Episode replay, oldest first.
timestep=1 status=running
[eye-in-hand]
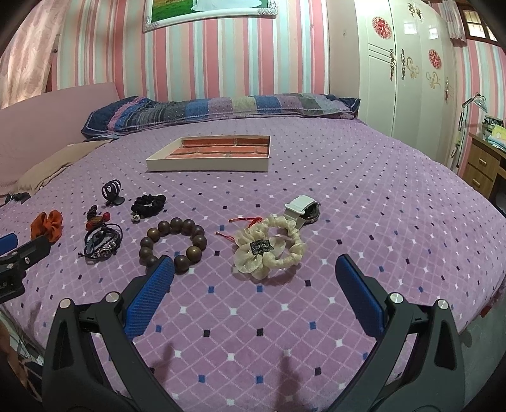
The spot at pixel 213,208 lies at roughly 32 cm from the camera.
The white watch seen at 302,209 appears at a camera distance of 25 cm.
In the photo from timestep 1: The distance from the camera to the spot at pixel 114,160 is 63 cm.
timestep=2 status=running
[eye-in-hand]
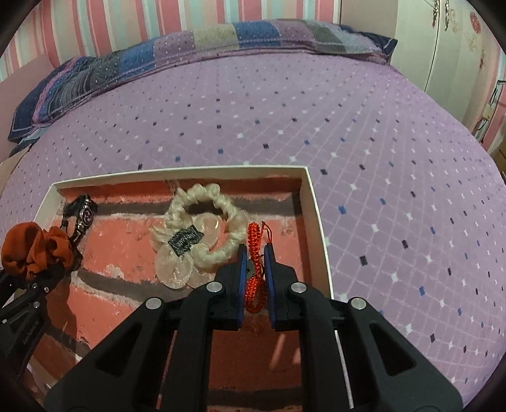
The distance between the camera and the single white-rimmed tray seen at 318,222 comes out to 13 cm.
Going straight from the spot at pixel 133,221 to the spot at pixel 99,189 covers 7 cm.
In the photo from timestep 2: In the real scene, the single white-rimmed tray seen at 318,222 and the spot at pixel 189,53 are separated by 76 cm, point to point.
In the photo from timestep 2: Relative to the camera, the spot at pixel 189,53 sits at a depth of 54 cm.
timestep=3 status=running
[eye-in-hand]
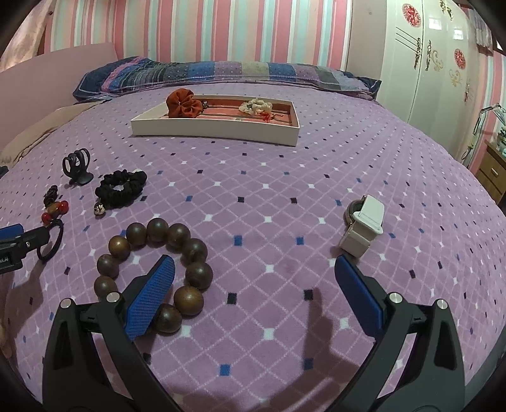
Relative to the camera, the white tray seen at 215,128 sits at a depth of 31 cm.
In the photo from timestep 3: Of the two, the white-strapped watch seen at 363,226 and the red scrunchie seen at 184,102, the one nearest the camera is the white-strapped watch.
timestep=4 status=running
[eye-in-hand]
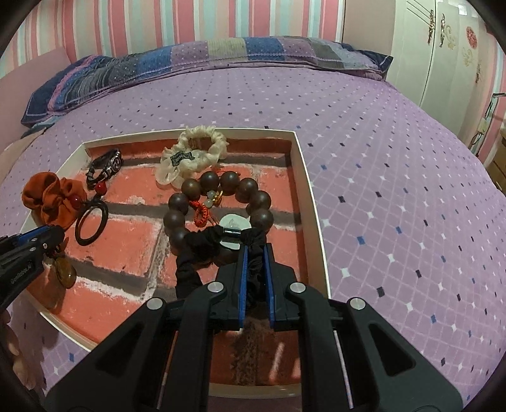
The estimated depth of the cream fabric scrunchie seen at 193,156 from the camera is 20 cm.
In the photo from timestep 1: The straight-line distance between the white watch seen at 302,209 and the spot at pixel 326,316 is 14 cm.
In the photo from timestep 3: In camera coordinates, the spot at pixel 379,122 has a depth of 58 cm.
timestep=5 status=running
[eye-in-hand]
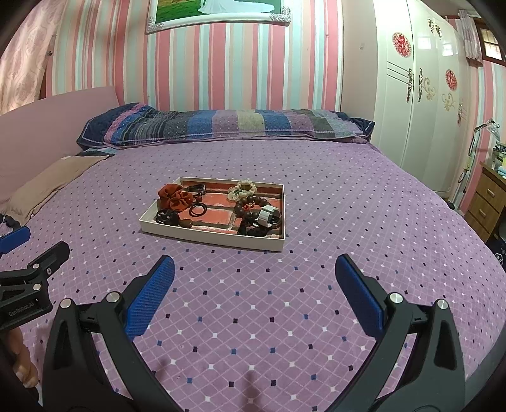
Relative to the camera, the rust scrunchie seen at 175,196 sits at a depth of 48 cm.
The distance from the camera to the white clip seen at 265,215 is 40 cm.
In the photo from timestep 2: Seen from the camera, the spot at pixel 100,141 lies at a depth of 27 cm.
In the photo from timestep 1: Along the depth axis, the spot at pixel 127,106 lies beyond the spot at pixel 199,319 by 114 cm.
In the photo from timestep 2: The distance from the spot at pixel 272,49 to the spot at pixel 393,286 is 81 cm.
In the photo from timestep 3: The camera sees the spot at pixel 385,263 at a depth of 14 cm.
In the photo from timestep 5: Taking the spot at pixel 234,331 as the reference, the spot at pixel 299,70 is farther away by 124 cm.
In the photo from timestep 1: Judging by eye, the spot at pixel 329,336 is 15 cm from the camera.
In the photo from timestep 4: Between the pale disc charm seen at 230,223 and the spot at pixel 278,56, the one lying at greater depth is the spot at pixel 278,56.
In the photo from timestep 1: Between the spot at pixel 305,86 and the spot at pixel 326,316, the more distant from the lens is the spot at pixel 305,86.
